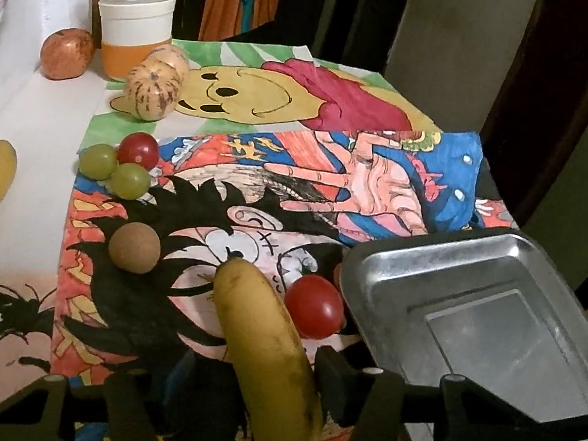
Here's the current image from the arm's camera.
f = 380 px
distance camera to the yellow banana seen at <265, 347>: 0.140 m
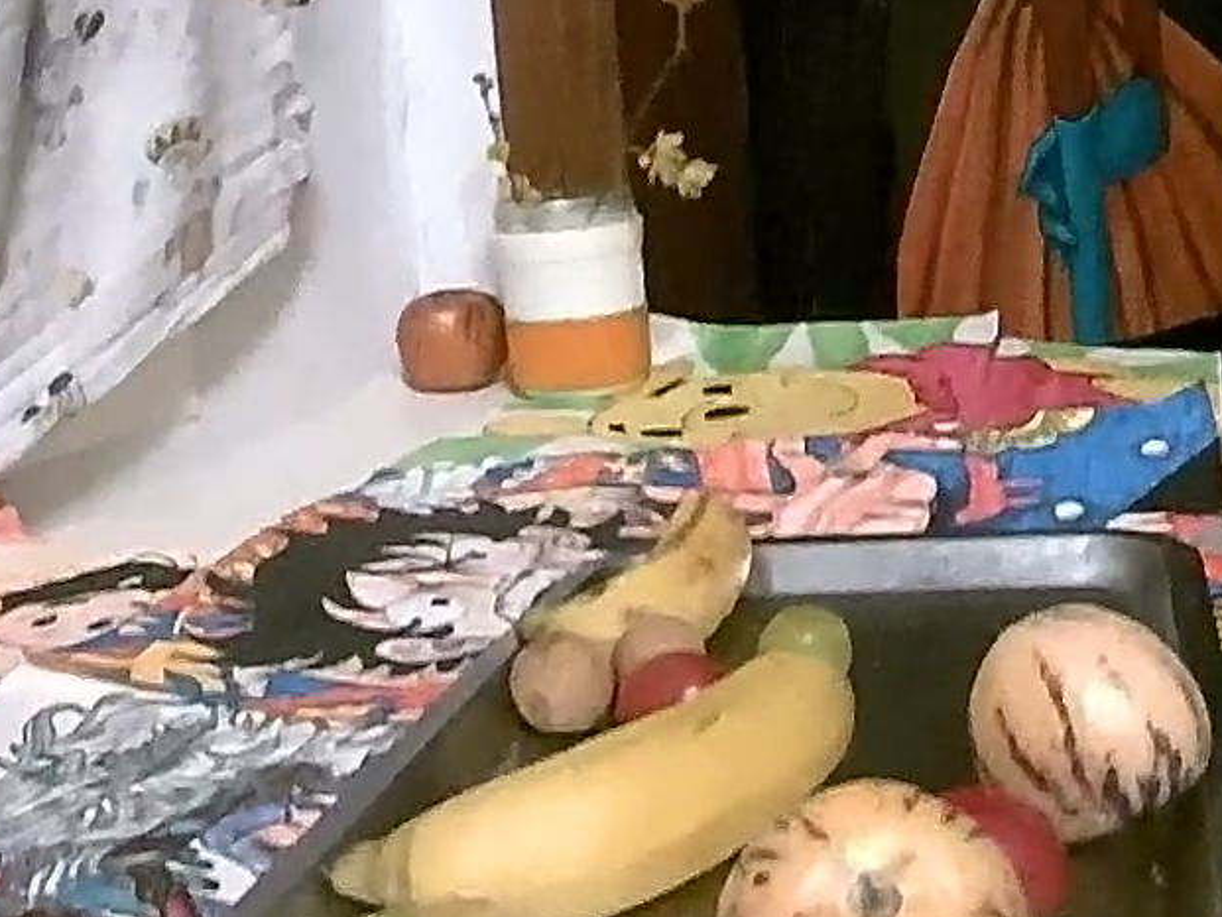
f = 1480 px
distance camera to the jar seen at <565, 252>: 0.761 m
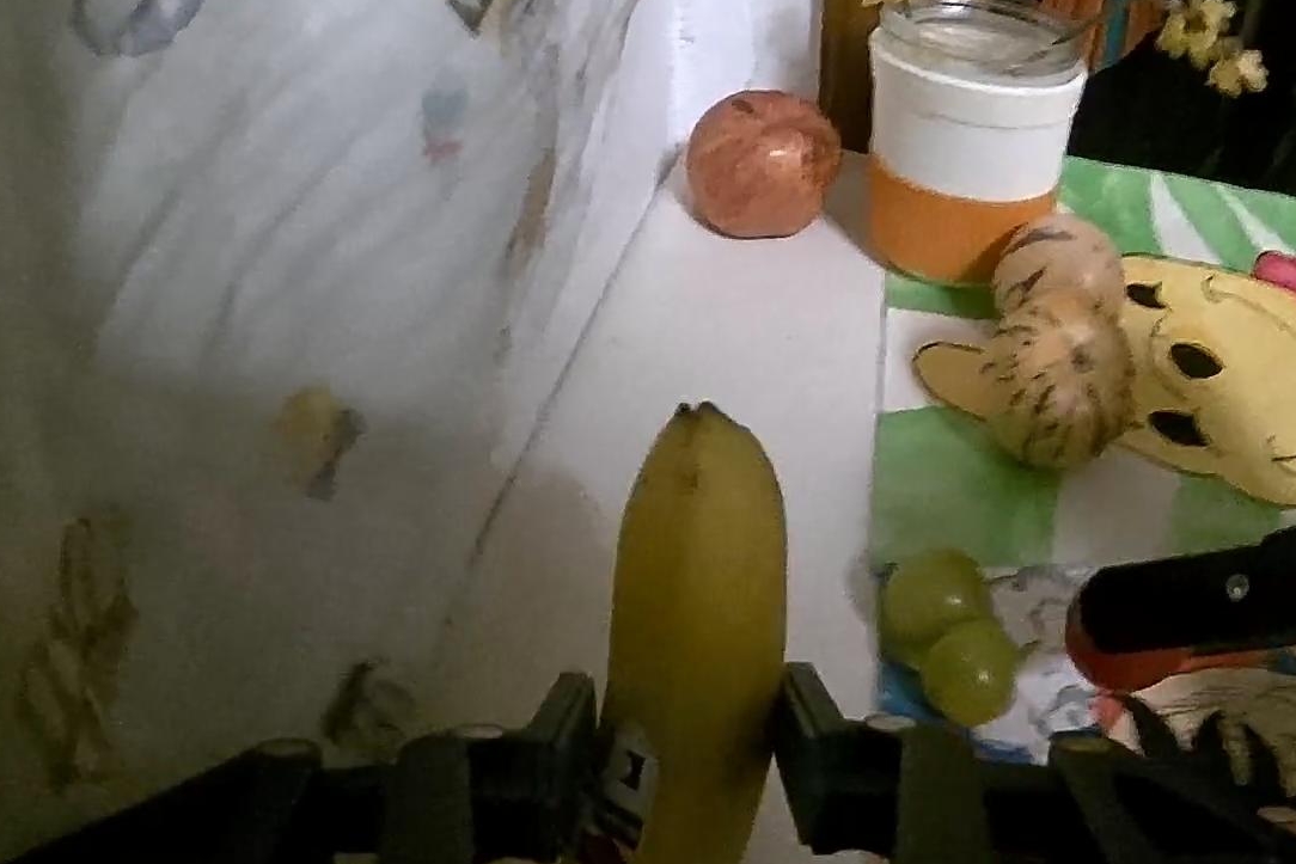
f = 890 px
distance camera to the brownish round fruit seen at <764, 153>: 0.328 m
